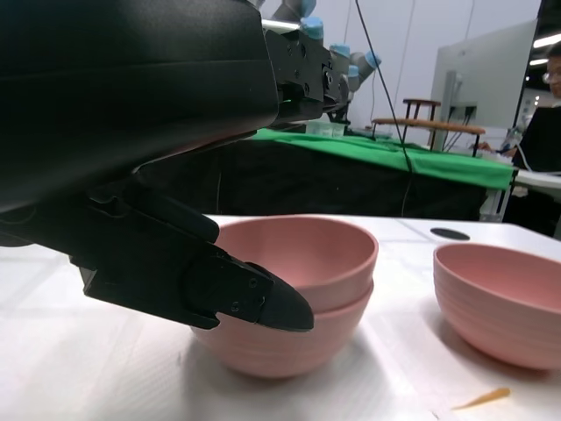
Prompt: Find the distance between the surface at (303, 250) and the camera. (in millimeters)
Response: About 285mm.

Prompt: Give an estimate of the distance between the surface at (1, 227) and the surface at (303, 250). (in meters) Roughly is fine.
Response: It comes to 0.23m.

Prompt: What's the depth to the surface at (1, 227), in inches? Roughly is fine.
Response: 3in from the camera.

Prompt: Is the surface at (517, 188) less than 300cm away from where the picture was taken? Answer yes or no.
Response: Yes.

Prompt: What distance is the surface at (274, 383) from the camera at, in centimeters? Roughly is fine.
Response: Close to 20cm.

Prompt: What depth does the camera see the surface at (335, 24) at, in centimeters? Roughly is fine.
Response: It's 203cm away.

